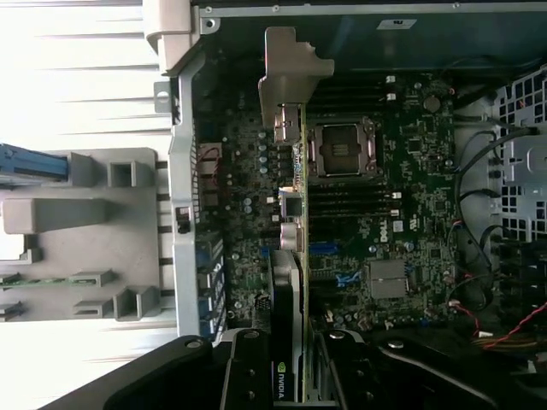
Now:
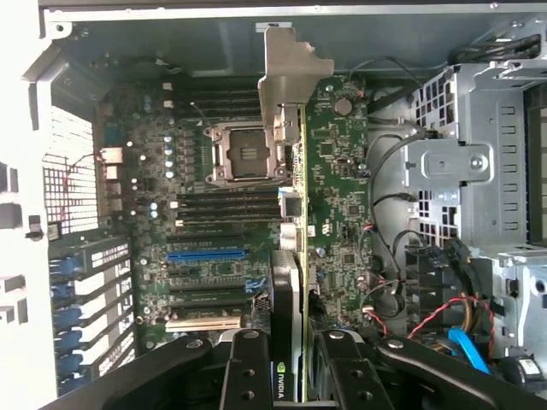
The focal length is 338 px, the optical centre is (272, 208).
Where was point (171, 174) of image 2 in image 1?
[265, 170]
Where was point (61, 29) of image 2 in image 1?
[210, 24]
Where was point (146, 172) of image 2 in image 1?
[238, 167]
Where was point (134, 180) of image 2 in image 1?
[229, 175]
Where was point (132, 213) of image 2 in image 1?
[227, 208]
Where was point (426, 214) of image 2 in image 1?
[513, 210]
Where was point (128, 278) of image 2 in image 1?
[222, 273]
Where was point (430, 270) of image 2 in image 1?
[532, 263]
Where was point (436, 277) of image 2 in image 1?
[538, 270]
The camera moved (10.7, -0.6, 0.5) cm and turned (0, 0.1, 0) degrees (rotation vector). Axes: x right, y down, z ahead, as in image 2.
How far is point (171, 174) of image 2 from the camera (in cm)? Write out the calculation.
Same point in image 1: (265, 170)
Lens distortion: small
With the camera's turn undone = (265, 170) rotated by (0, -0.1, 0) degrees = (264, 170)
Disparity in x = 264 - 171 = 93 px
Pixels from centre = 264 - 272 = -8 px
Depth = (focal length * move right - pixels from centre * move ahead) / disparity = (338 * 10.7 - (-8) * 0.5) / 93 = (3616.6 - (-4)) / 93 = 3620.6 / 93 = 38.9 cm
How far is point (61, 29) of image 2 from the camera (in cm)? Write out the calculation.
Same point in image 1: (210, 24)
Lens distortion: small
With the camera's turn undone = (210, 24) rotated by (0, -0.1, 0) degrees = (209, 24)
Disparity in x = 209 - 61 = 148 px
Pixels from centre = 209 - 272 = -63 px
Depth = (focal length * move right - pixels from centre * move ahead) / disparity = (338 * 10.7 - (-63) * 0.5) / 148 = (3616.6 - (-31.5)) / 148 = 3648.1 / 148 = 24.6 cm
